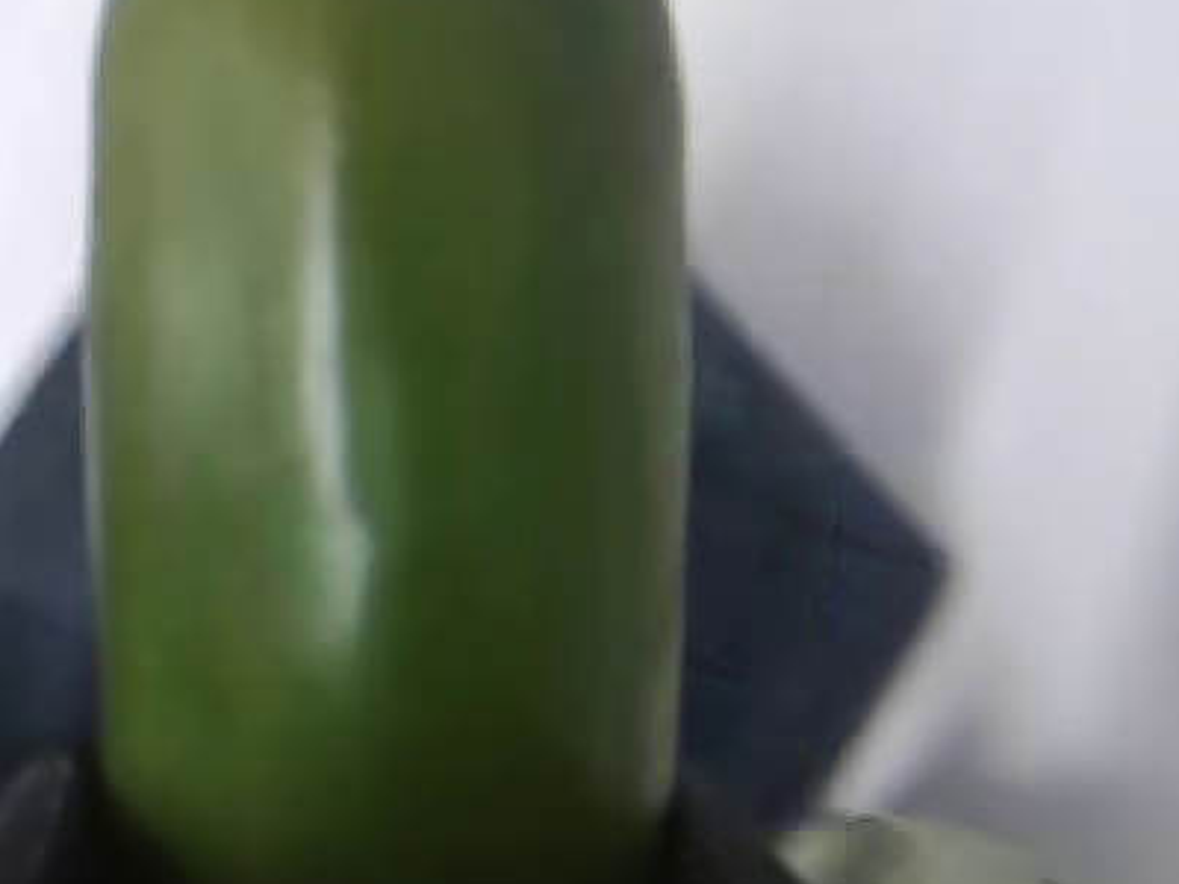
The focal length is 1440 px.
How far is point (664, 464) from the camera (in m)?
0.093
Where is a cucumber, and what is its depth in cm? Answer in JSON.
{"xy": [390, 360], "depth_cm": 8.2}
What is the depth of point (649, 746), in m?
0.098
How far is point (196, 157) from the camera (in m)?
0.085
